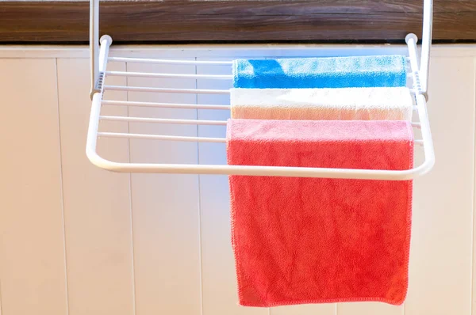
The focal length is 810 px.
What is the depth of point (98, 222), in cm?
153.6
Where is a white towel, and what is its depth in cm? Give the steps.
Position in the image: (322, 103)
Opposite edges: (232, 103), (412, 103)
Size in the image = 412 - 232 = 180 px
Physical size: about 30.1 cm
Distance from the camera = focal length * physical size / size in the image = 810 * 30.1 / 180 = 135.4 cm
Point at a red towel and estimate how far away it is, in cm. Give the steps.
Position in the image: (320, 213)
Opposite edges: (311, 121), (328, 301)
Size in the image = sqrt((328 - 311)^2 + (301 - 121)^2) = 181 px
Physical size: about 30.5 cm
Distance from the camera = focal length * physical size / size in the image = 810 * 30.5 / 181 = 136.5 cm
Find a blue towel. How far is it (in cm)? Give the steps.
Position in the image: (320, 73)
Opposite edges: (233, 74), (404, 70)
Size in the image = sqrt((404 - 233)^2 + (74 - 70)^2) = 171 px
Physical size: about 29.5 cm
Distance from the camera = focal length * physical size / size in the image = 810 * 29.5 / 171 = 139.7 cm
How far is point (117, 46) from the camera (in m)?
1.484
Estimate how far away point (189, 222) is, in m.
1.537
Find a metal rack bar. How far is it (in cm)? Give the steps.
Position in the image: (176, 137)
Opposite edges: (97, 134), (421, 144)
Size in the image = sqrt((421 - 97)^2 + (144 - 134)^2) = 324 px
Physical size: about 52.0 cm
Distance from the camera = focal length * physical size / size in the image = 810 * 52.0 / 324 = 130.0 cm
